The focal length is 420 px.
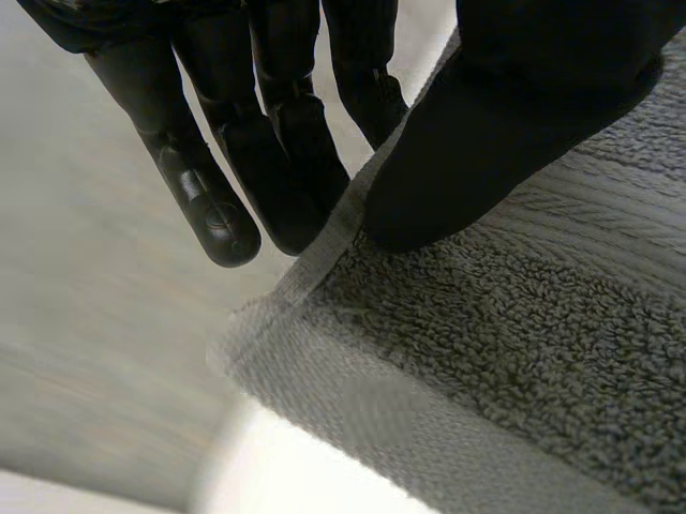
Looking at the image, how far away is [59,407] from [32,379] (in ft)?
0.139

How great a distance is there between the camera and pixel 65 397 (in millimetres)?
472

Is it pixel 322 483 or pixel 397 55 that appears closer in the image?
pixel 322 483

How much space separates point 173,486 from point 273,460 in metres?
0.176

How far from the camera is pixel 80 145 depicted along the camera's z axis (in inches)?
18.38

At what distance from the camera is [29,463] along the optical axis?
1.511 ft

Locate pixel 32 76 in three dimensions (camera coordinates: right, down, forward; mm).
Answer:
(-333, -197, 446)

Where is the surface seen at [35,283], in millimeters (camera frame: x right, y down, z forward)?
(-336, 25, 455)

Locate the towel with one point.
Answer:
[515,353]

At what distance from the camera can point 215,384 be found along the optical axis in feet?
1.771

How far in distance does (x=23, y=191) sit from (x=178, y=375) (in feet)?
0.879

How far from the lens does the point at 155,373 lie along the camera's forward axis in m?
0.509

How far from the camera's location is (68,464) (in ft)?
1.560

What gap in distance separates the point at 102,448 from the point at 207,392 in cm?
12.9

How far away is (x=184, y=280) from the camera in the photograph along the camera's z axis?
1.701 ft

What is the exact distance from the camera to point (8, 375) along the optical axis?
0.449 metres
